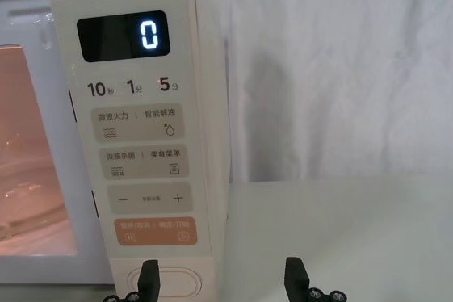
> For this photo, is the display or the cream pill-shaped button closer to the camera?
display
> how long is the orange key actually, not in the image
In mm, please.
58
